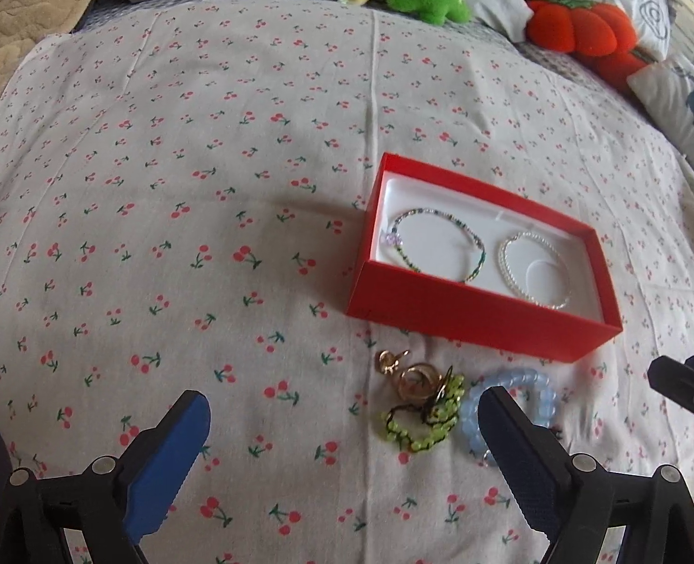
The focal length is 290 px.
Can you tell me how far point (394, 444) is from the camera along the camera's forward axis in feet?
0.570

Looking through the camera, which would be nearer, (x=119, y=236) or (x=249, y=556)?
(x=249, y=556)

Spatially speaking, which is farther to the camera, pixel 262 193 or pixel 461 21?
pixel 461 21

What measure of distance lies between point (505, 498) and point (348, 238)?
0.664ft

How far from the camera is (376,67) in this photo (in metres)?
0.349

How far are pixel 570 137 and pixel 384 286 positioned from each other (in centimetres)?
41.2

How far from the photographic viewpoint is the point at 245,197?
9.24 inches

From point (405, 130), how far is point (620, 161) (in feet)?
1.237

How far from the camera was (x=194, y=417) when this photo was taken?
95 millimetres

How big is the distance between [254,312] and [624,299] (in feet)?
1.096

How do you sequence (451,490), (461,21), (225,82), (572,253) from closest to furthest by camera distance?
(451,490), (572,253), (225,82), (461,21)

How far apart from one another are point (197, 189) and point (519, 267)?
239 mm

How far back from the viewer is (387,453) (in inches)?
6.71

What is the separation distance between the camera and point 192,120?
0.274 meters

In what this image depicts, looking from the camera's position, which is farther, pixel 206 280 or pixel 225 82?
pixel 225 82

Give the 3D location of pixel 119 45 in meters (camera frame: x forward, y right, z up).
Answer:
(0.316, -0.324, 0.342)

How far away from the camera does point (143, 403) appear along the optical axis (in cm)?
15.8

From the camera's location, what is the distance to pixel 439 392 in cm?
18.4

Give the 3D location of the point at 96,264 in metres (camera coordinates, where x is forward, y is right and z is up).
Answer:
(0.192, -0.175, 0.013)

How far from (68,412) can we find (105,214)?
5.88 inches

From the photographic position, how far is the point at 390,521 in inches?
5.79

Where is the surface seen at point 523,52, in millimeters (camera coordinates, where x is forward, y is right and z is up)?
(599, 421, 554)

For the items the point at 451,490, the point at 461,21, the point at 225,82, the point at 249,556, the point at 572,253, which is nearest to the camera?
the point at 249,556
